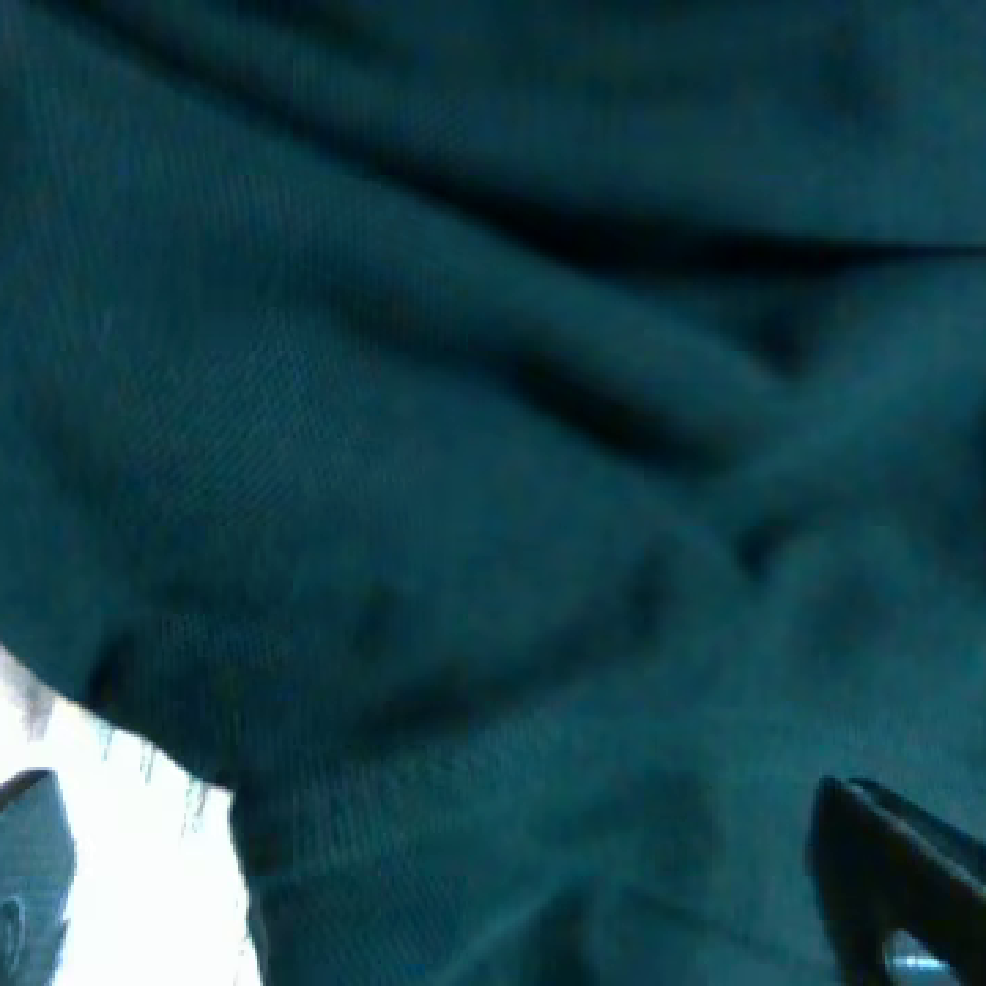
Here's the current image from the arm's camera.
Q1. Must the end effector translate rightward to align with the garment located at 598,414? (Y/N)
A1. Y

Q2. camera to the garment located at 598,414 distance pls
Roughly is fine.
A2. About 0.12 m

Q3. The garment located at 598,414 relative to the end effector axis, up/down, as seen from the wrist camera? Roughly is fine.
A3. 0.03 m up

